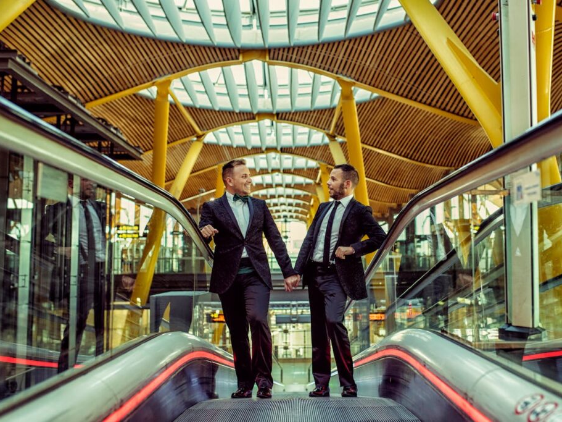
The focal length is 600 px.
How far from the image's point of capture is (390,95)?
65.8 feet

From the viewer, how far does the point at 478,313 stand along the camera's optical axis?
2.85 meters

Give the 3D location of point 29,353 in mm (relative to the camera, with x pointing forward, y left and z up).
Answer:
(2191, 910, -515)

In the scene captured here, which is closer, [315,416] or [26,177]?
[26,177]

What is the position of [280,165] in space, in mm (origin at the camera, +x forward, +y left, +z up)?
(38821, 38, 2910)

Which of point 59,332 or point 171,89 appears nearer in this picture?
point 59,332

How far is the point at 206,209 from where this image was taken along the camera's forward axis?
427 cm

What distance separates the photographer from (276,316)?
28963 millimetres

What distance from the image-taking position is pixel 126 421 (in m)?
2.55

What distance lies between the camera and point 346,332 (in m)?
4.16

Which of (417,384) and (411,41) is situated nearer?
(417,384)

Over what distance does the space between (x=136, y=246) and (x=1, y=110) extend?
68.0 inches

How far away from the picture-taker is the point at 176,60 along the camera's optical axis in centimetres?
1948

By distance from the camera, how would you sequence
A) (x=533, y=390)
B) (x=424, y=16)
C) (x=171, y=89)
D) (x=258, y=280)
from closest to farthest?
(x=533, y=390) → (x=258, y=280) → (x=424, y=16) → (x=171, y=89)

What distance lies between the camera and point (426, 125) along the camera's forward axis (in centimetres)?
2488

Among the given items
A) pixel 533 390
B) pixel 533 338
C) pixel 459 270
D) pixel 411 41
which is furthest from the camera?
pixel 411 41

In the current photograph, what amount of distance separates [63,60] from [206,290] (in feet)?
46.3

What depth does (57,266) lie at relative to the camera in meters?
2.36

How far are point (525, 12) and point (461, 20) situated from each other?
36.9ft

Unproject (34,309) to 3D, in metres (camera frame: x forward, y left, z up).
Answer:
(2.23, 0.91, -0.36)

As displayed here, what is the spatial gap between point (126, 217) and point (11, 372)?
1.25 meters

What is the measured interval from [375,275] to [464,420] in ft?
10.6

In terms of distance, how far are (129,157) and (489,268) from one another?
722 inches
